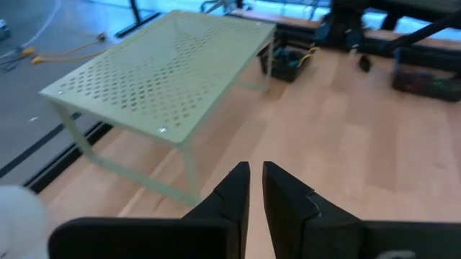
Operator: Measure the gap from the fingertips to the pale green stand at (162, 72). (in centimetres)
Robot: 27 cm
